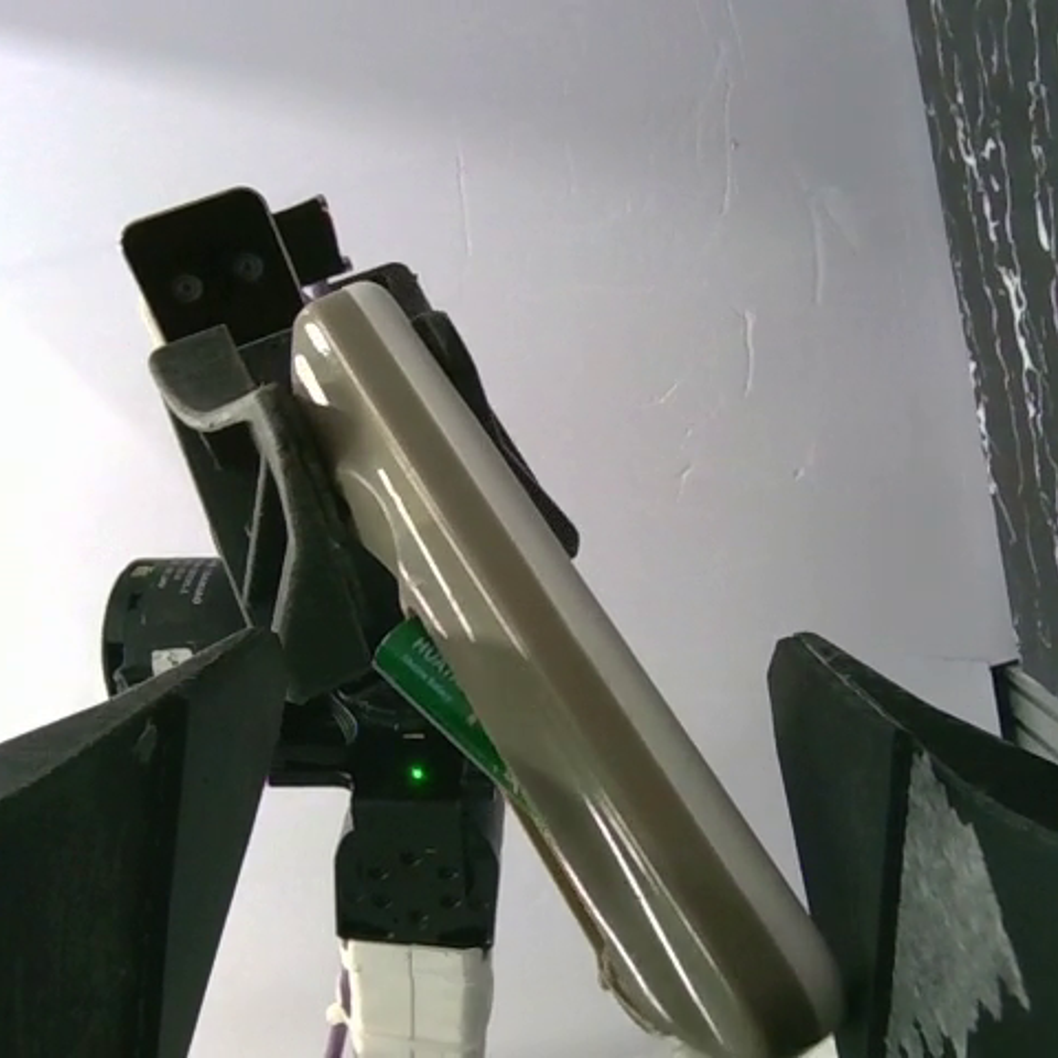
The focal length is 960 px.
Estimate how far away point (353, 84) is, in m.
0.689
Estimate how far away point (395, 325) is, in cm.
15.1
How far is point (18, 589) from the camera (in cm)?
75.8
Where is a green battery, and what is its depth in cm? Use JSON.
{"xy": [411, 662], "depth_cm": 14.4}
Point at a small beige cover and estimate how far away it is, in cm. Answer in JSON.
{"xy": [697, 924], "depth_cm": 10.9}
